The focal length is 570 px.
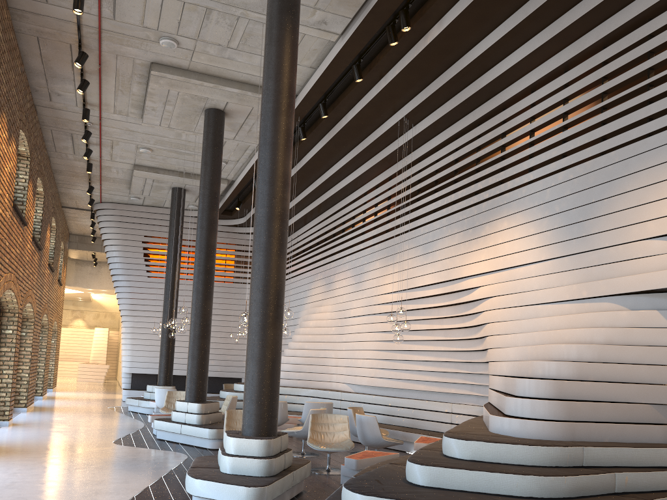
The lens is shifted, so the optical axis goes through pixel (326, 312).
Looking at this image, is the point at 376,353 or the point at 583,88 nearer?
the point at 583,88

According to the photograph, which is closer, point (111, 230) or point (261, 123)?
point (261, 123)

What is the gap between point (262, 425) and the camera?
587cm

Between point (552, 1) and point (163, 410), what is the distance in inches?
375

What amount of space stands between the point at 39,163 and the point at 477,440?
11.5 m

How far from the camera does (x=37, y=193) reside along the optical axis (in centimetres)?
1361

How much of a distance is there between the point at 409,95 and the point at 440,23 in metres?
1.77

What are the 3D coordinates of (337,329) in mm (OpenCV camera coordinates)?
(234, 402, 13086)

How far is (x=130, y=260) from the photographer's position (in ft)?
58.9

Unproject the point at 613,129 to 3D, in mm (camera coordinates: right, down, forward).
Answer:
(3110, -1975, 6221)

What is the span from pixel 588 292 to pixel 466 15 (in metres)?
3.64

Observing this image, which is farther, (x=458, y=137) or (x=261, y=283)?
(x=458, y=137)

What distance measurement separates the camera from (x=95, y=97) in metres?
10.5

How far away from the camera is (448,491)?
4395mm

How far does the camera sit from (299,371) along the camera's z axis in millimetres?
13515

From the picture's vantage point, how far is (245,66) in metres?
9.15

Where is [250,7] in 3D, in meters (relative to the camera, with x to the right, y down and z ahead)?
(-0.98, -3.92, 7.40)

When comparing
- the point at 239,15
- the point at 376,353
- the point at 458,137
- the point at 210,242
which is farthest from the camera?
the point at 376,353

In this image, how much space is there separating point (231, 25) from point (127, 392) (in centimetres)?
1288

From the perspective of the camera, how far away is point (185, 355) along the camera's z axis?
716 inches

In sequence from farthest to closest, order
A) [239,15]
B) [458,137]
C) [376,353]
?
[376,353]
[458,137]
[239,15]

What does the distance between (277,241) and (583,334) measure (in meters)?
3.31

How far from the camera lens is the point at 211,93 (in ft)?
32.3
